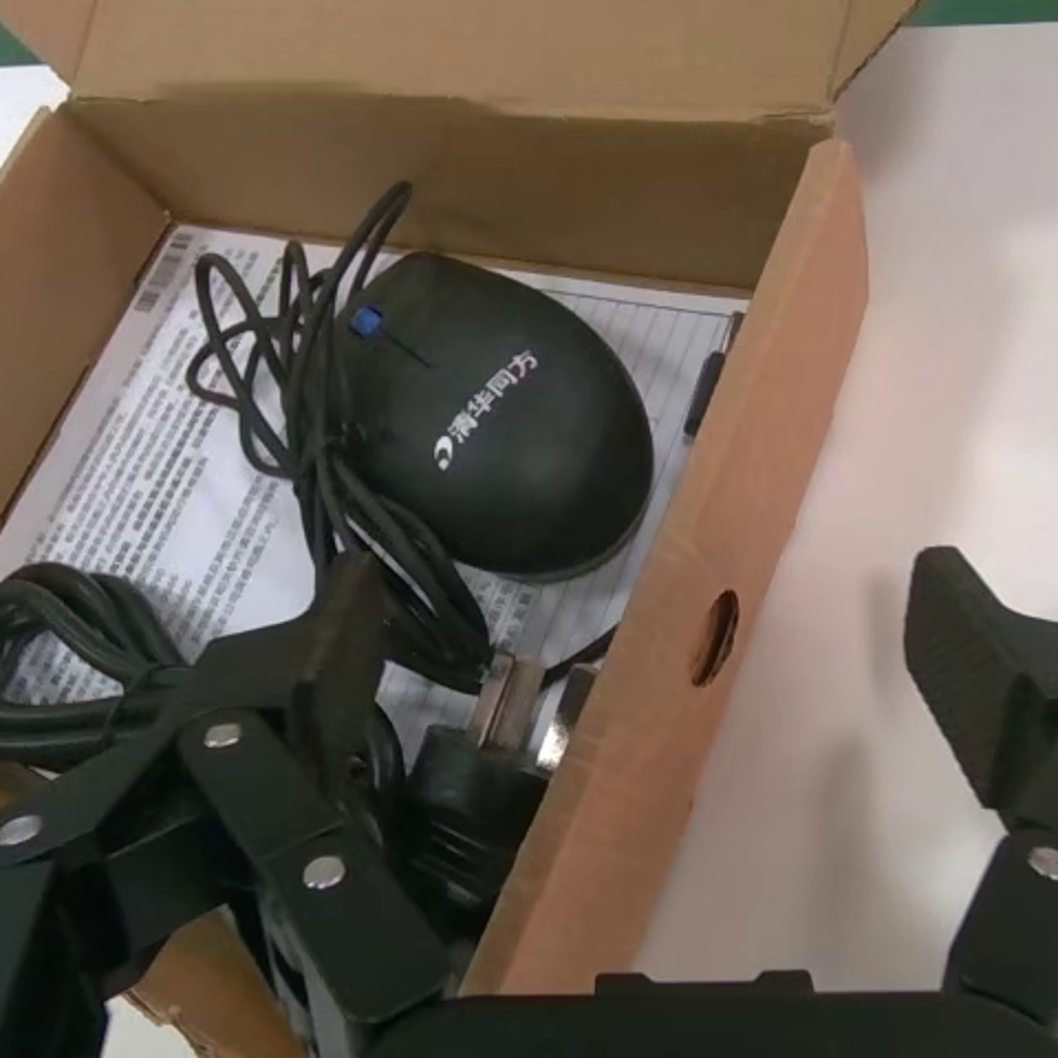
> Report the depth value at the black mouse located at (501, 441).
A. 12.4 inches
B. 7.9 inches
B.
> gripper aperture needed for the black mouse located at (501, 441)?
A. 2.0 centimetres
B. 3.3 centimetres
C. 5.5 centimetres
C.
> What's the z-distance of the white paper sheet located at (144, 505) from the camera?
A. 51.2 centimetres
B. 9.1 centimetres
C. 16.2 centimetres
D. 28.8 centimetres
D.
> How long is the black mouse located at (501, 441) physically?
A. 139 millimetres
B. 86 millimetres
B.
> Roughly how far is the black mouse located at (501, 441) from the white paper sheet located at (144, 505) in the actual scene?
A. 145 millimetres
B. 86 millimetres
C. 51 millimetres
A.
